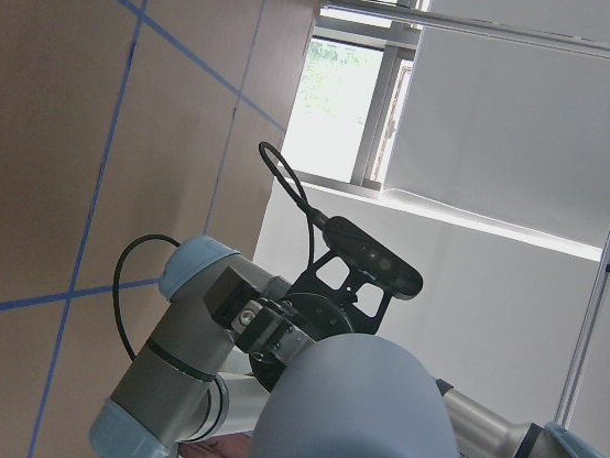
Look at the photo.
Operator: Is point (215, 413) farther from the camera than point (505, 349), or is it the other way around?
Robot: point (505, 349)
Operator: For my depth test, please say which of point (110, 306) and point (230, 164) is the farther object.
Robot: point (230, 164)
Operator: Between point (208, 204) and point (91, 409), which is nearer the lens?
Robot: point (91, 409)
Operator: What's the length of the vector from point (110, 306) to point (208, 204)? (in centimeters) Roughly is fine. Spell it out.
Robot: thirty-three centimetres
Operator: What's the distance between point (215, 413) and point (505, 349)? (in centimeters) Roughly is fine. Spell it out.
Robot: two hundred eighteen centimetres
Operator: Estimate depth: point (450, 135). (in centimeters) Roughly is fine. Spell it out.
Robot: two hundred forty-five centimetres
